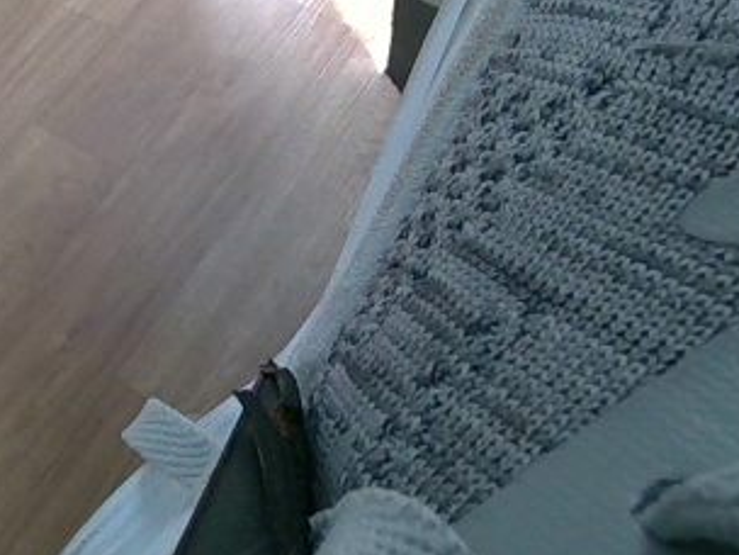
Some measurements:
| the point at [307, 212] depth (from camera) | 820 millimetres |
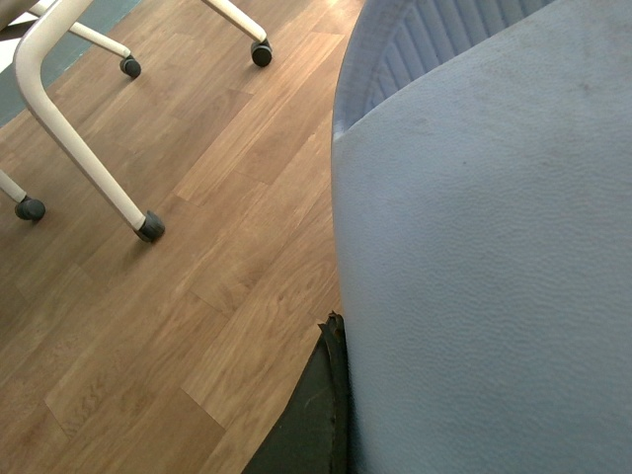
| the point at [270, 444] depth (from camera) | 61 millimetres |
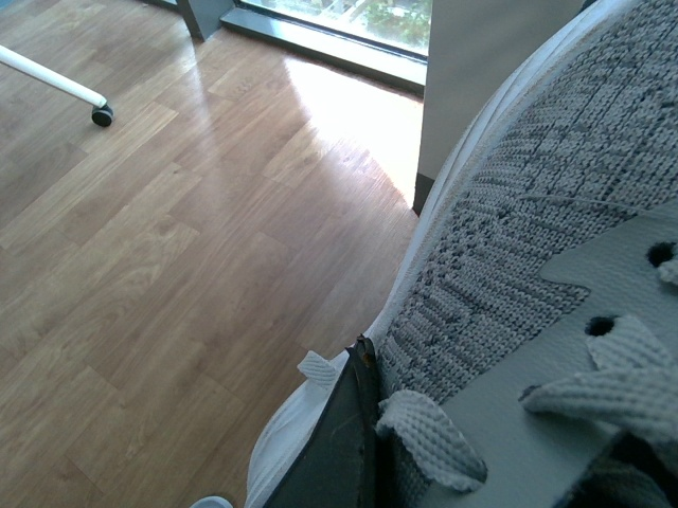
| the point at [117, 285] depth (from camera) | 863 millimetres |
